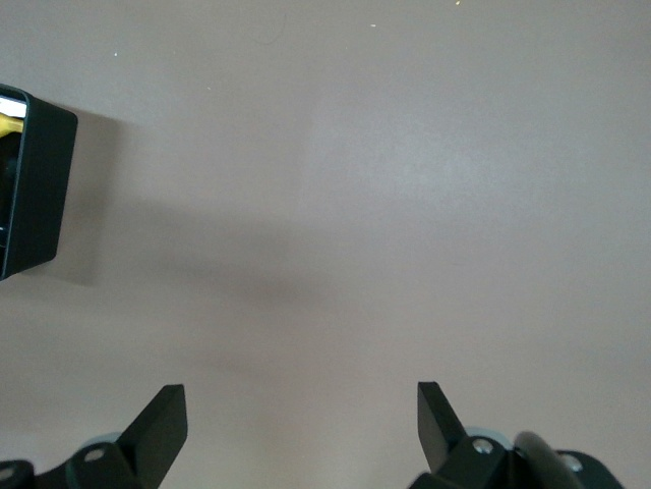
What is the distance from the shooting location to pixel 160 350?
1.979 feet

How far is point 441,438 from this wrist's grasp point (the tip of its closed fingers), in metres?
0.066

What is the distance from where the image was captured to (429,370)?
586mm

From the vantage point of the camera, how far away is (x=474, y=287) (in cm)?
56.6

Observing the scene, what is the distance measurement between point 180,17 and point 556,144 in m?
0.544

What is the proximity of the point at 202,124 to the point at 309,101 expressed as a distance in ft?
0.507

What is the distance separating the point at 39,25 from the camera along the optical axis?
545 mm

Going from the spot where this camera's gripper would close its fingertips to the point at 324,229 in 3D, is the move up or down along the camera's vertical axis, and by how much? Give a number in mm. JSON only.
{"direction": "up", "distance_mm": 83}

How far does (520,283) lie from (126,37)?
0.654 meters

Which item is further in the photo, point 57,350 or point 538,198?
point 57,350

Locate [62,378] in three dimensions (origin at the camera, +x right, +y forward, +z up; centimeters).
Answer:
(-42.1, 61.8, -20.9)

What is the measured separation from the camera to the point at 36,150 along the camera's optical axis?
1.609 ft

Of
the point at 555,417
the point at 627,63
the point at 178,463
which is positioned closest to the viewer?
the point at 627,63

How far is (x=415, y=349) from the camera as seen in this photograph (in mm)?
582

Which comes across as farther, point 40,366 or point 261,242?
point 40,366

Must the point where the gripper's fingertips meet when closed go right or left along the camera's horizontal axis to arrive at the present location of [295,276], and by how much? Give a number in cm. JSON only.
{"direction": "left", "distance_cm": 3.7}

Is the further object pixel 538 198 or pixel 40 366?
pixel 40 366

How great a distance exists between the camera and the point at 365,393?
0.596 metres

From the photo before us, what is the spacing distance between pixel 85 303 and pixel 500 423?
65.9cm

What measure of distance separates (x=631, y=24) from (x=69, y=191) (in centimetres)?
80.5

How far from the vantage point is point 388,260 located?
567 millimetres

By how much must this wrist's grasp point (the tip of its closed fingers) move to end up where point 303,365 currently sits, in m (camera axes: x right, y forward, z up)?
(-0.026, 0.431, -0.120)

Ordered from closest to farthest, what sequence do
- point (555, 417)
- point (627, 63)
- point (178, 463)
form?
point (627, 63)
point (555, 417)
point (178, 463)

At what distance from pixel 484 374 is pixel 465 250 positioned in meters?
0.190

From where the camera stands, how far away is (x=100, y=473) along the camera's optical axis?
96mm

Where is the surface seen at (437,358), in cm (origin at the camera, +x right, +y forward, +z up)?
(16.3, 58.2, -16.6)

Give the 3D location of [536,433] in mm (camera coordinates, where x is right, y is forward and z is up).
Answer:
(316, 591, -284)
